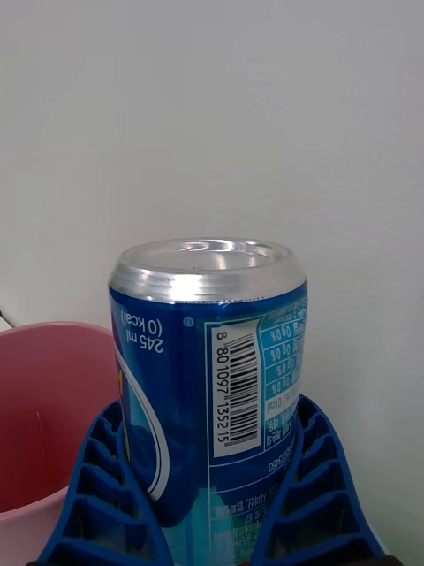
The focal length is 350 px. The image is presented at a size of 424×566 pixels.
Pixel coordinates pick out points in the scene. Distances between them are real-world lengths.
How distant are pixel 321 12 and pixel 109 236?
0.253 metres

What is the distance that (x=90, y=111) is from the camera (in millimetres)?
302

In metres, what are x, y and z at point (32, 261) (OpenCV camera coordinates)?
(-0.253, -0.035, 0.497)

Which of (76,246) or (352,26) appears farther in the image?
(76,246)

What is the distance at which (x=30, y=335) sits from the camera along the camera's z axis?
310 millimetres

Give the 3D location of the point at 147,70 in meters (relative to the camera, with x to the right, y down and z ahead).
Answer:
(-0.043, -0.154, 0.247)

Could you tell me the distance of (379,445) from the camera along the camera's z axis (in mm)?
247

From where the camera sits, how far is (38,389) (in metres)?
0.330

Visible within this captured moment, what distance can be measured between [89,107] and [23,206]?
0.211 metres

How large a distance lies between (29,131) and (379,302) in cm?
38.9

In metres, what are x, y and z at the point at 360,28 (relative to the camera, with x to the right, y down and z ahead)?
(0.072, -0.121, 0.161)

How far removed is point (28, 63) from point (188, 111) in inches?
8.41

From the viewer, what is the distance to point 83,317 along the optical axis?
44.9 centimetres

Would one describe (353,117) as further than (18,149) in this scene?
No

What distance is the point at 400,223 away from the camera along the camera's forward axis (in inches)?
7.14

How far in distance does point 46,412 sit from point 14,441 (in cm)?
3.6

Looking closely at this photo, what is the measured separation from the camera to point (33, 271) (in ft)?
1.665

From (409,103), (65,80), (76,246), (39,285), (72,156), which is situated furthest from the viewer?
(39,285)

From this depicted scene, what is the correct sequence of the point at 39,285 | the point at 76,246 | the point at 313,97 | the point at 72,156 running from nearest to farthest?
the point at 313,97
the point at 72,156
the point at 76,246
the point at 39,285

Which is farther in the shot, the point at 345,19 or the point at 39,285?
the point at 39,285

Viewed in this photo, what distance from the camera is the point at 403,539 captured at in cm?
26.5

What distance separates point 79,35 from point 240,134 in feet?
0.571

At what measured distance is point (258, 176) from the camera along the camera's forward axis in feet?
0.732
